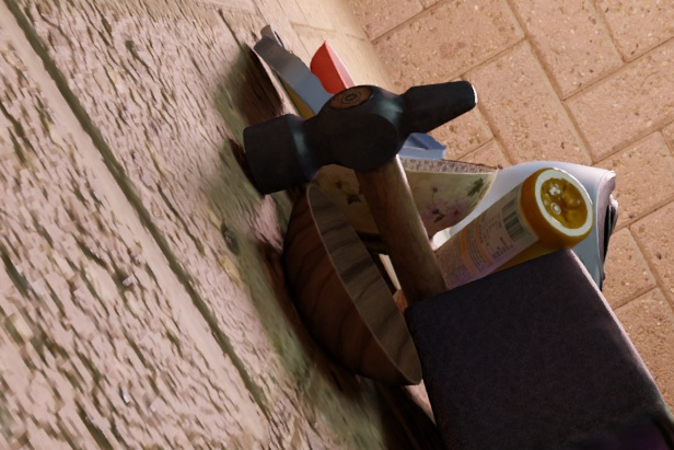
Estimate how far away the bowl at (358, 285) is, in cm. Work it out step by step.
Endpoints: (300, 191), (417, 385)
True size: about 11.9 cm
Size in the image = sqrt((417 - 300)^2 + (385 - 191)^2) = 227 px
Focal length: about 1000 px
Distance from the camera = focal length * true size / size in the image = 1000 * 11.9 / 227 = 52.4 cm
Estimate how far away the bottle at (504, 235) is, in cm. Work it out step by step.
Endpoints: (445, 285), (585, 187)
True size: about 11.8 cm
Size in the image = sqrt((585 - 445)^2 + (285 - 187)^2) = 171 px
Distance from the camera = focal length * true size / size in the image = 1000 * 11.8 / 171 = 69.0 cm
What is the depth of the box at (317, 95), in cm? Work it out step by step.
Endpoints: (259, 32), (442, 157)
True size: about 15.9 cm
Size in the image = sqrt((442 - 259)^2 + (157 - 32)^2) = 222 px
Distance from the camera = focal length * true size / size in the image = 1000 * 15.9 / 222 = 71.6 cm
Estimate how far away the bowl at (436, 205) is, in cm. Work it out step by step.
Endpoints: (321, 190), (498, 169)
True size: about 12.1 cm
Size in the image = sqrt((498 - 321)^2 + (190 - 169)^2) = 178 px
Distance from the camera = focal length * true size / size in the image = 1000 * 12.1 / 178 = 68.0 cm
